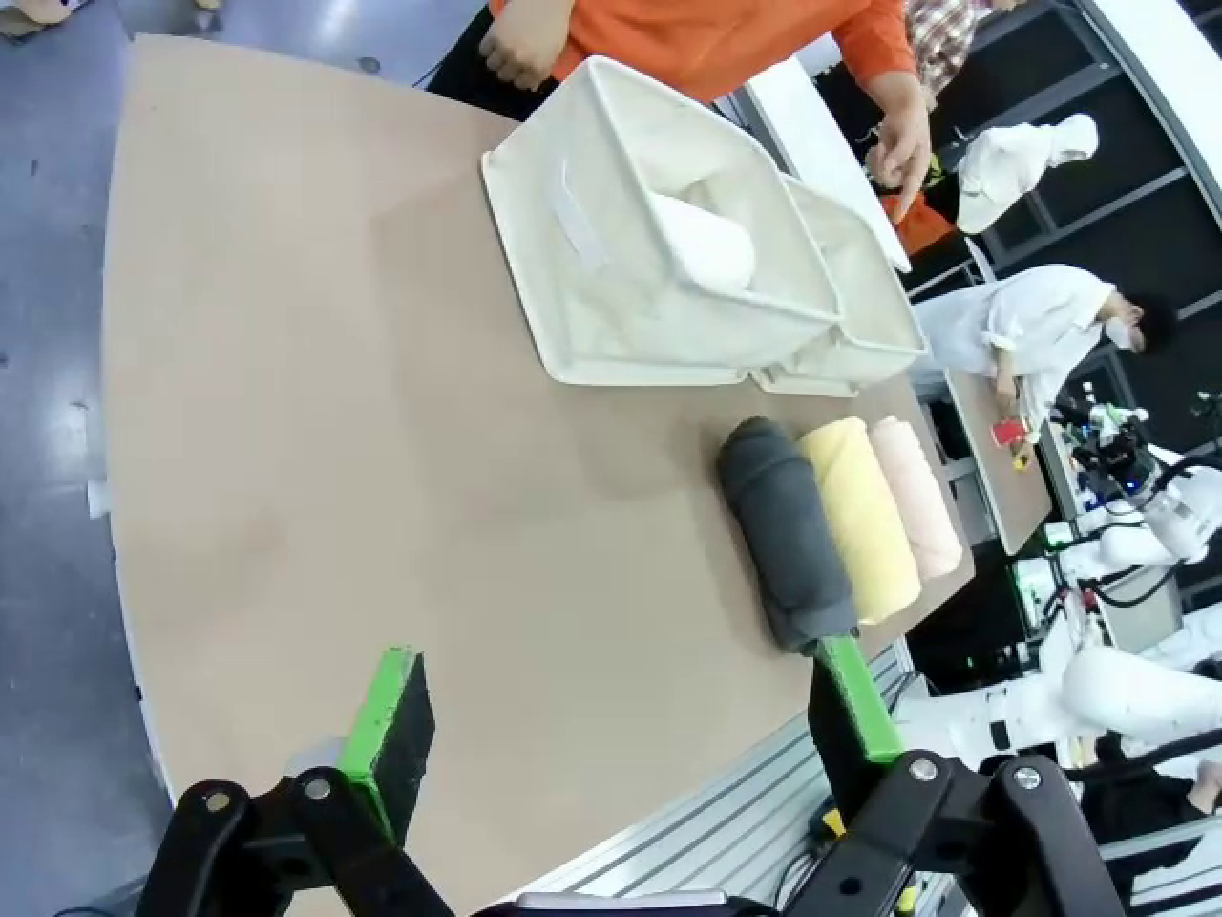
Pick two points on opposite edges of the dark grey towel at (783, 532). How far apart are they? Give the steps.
Real size ≈ 7.1 cm
Edge pixels: (748, 545), (825, 518)
Apparent size = √((825 − 748)² + (545 − 518)²) = 82 px
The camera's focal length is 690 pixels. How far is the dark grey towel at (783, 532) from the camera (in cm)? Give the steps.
Distance from the camera = focal length × real size ÷ apparent size = 690 × 7.1 ÷ 82 = 59.7 cm
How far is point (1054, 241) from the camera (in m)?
3.754
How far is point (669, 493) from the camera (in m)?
0.558
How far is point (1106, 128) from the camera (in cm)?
324.9
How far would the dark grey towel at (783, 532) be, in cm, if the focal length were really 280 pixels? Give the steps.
Distance from the camera = focal length × real size ÷ apparent size = 280 × 7.1 ÷ 82 = 24.2 cm
